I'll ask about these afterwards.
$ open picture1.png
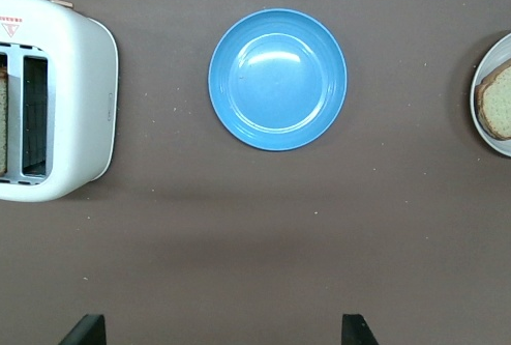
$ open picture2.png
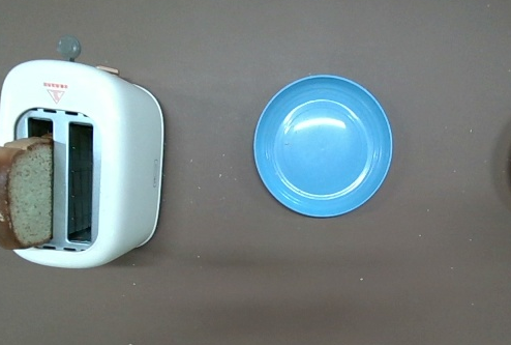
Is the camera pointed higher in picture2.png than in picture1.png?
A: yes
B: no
A: yes
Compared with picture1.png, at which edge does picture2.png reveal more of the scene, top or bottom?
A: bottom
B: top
B: top
